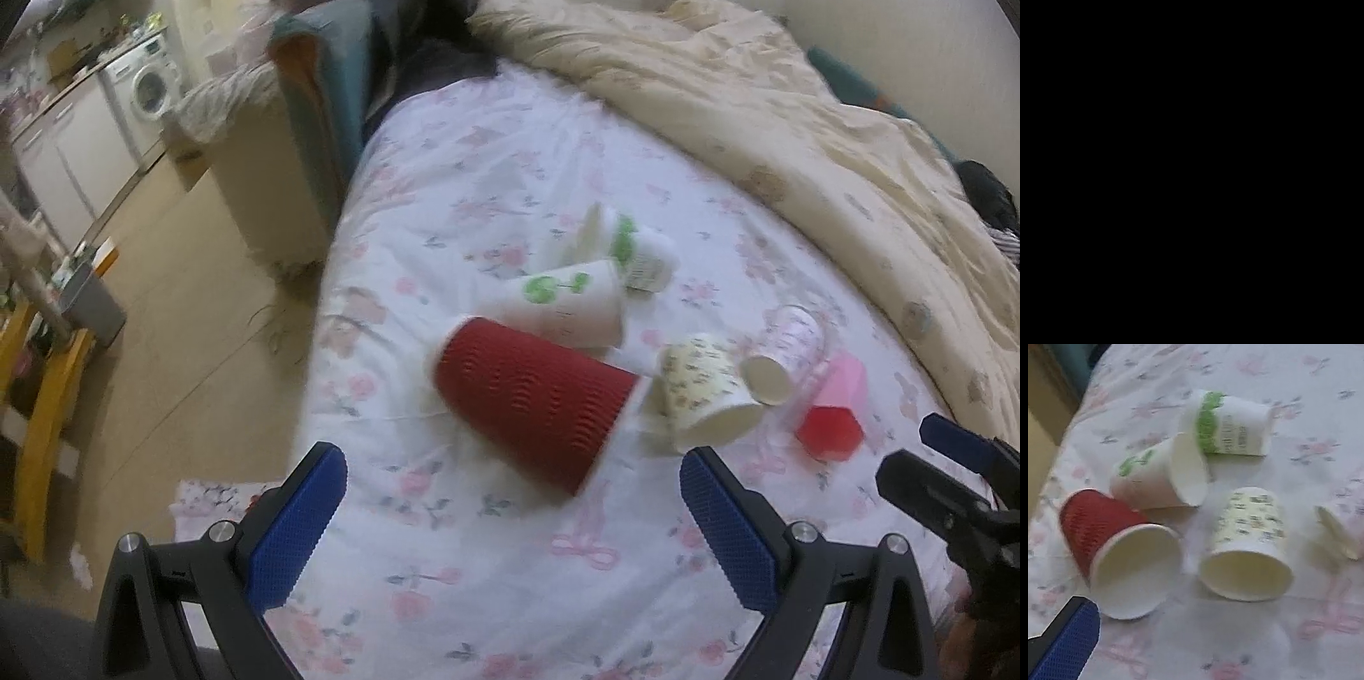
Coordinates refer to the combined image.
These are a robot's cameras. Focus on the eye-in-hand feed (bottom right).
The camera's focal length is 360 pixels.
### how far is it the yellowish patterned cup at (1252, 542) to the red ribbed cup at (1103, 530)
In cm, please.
11.3 cm.

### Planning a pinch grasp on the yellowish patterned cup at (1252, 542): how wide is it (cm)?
5.5 cm.

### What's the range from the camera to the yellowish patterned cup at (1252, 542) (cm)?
24.1 cm.

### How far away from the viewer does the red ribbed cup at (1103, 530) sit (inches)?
10.1 in.

